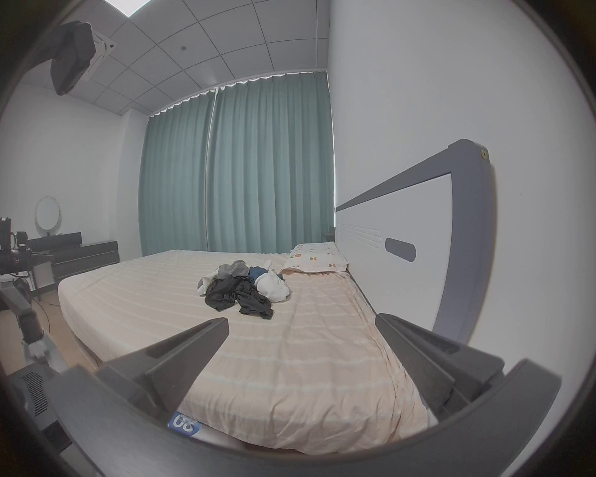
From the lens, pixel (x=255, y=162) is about 190.3 cm away.
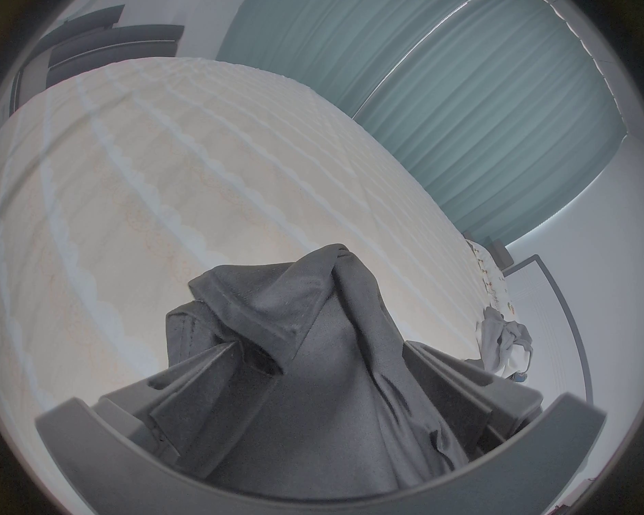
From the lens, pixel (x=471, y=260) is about 81.7 cm away.
